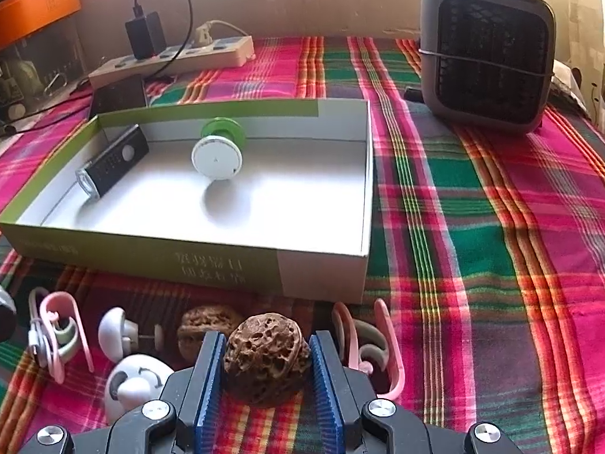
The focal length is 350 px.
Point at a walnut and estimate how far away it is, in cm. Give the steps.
Location: (267, 358)
Edge pixels: (256, 406), (278, 314)
Size in pixels = √((278 - 256)² + (406 - 314)²) = 95 px
Actual size ≈ 3.1 cm
Distance = focal length · actual size / size in pixels = 350 · 3.1 / 95 = 11.4 cm
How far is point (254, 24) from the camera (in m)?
0.517
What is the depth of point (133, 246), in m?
0.170
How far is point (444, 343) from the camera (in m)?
0.142
